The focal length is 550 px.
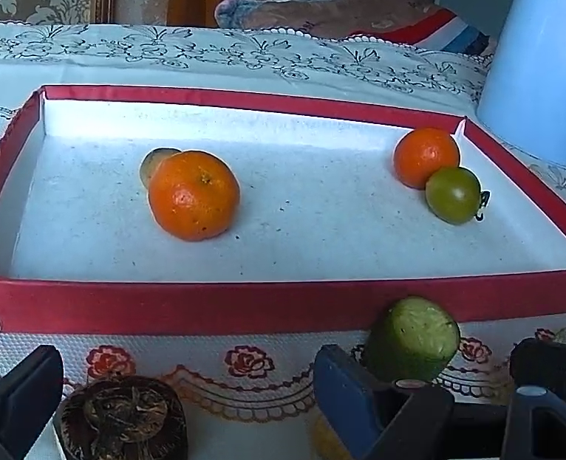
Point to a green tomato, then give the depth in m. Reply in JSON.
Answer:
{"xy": [452, 195], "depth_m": 0.317}

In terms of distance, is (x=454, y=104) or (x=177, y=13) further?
(x=177, y=13)

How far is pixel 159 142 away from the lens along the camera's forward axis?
1.145 feet

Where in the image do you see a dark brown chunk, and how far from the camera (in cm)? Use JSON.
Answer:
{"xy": [122, 431], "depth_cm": 14.6}

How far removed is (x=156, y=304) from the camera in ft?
0.633

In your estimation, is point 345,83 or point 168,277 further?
point 345,83

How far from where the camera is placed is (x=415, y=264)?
0.288m

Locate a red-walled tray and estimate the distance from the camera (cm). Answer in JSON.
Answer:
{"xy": [299, 302], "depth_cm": 21.1}

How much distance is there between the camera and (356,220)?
1.027 ft

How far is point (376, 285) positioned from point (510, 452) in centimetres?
13.8

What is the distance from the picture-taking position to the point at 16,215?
0.246 m

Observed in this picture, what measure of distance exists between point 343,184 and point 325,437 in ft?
0.657

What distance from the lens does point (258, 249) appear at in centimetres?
27.2

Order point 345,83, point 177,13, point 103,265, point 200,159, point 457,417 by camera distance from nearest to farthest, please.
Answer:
point 457,417 → point 103,265 → point 200,159 → point 345,83 → point 177,13

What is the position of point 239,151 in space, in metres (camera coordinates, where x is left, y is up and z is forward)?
(0.028, 0.051, 0.357)

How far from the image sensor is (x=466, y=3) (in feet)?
11.011

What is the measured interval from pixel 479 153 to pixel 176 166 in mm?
247

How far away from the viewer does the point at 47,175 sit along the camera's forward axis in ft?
0.951

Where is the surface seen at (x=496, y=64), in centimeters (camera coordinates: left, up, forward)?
(-22.1, 16.3, 51.4)

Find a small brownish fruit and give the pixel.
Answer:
(154, 162)

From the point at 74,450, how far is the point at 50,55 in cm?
45.2
